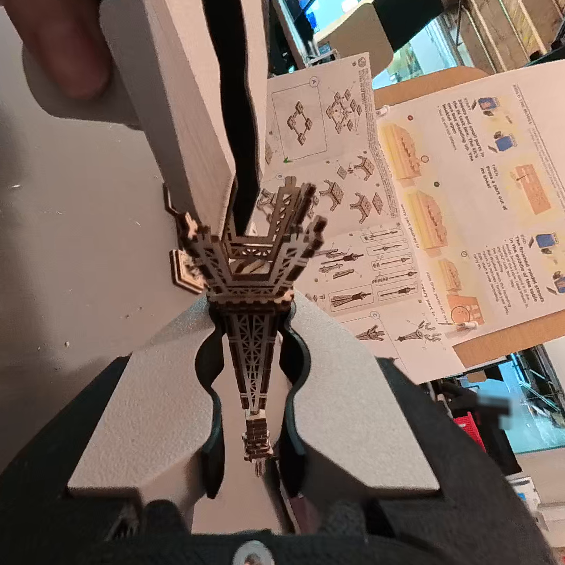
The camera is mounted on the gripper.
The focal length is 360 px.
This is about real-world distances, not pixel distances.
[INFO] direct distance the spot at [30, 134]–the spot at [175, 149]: 12 cm.
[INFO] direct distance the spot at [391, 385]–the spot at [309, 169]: 36 cm.
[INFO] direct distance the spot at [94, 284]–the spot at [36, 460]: 12 cm.
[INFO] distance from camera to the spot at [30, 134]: 17 cm.
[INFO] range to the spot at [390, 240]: 40 cm.
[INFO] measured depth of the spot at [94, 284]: 16 cm.
